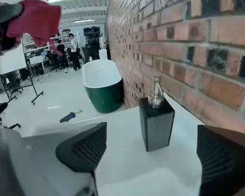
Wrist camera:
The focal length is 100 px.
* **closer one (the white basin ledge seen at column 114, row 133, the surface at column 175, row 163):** the surface at column 175, row 163
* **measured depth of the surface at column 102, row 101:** 145.2 cm
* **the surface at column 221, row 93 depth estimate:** 13.3 cm
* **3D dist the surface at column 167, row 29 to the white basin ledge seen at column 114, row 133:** 38.5 cm
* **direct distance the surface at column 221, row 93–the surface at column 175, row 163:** 18.4 cm
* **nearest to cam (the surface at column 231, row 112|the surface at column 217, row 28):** the surface at column 217, row 28
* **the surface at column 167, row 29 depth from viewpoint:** 24.2 cm
